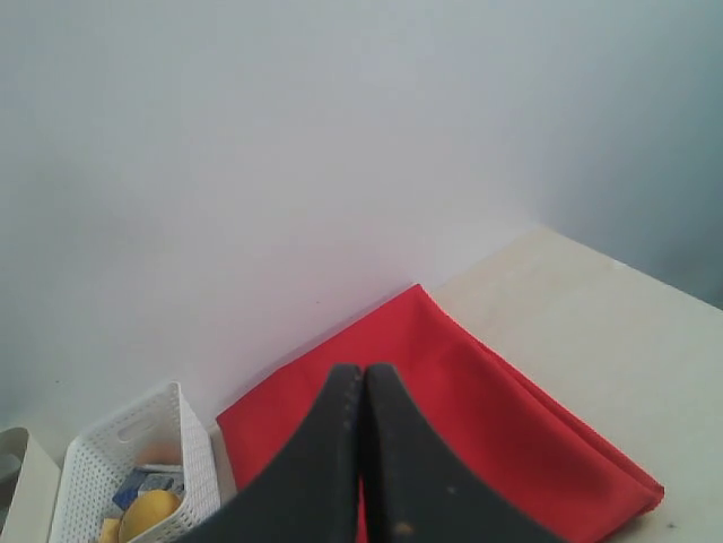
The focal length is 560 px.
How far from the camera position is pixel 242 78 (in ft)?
1.893

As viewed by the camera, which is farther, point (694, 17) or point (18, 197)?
point (694, 17)

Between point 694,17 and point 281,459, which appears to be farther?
point 694,17

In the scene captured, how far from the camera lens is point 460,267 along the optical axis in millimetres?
786

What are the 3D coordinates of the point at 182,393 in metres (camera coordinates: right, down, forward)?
(-0.225, 0.181, 0.711)

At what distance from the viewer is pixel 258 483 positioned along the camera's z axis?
7.3cm

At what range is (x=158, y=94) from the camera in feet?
1.822

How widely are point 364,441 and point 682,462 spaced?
463 mm

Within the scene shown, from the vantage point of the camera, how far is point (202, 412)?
0.726 meters

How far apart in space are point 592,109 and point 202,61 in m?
0.510

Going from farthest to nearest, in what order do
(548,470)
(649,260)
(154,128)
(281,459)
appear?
(649,260) → (154,128) → (548,470) → (281,459)

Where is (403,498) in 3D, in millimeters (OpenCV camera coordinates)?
(5, 31, 70)

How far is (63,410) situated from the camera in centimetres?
65.7

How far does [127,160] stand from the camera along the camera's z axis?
569 millimetres

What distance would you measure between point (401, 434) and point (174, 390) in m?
0.671

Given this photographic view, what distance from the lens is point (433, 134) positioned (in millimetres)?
684

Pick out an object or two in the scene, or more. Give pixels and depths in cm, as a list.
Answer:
- cloth (497, 413): 55.6 cm
- basket (133, 450): 70.8 cm

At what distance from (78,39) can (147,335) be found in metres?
0.325
